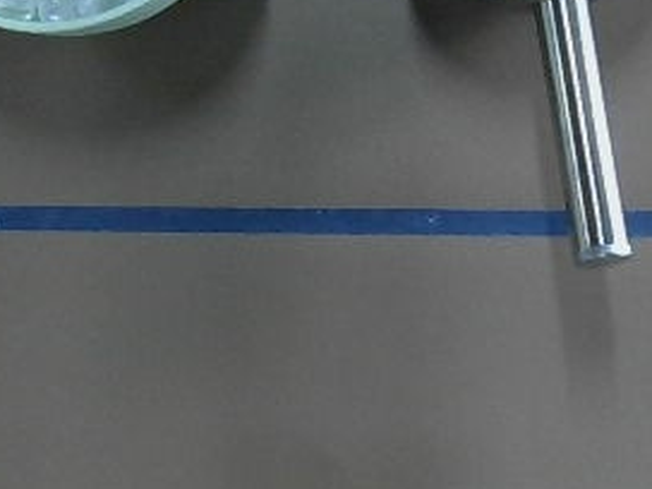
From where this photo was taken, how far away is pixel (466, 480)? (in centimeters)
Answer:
40.4 cm
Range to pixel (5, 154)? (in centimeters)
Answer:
44.9 cm
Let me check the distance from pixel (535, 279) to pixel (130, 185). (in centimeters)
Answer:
16.0 cm
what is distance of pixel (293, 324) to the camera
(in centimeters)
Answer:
42.1 cm
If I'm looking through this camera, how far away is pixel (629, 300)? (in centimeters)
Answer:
39.9 cm
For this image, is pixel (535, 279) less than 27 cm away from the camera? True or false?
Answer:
false
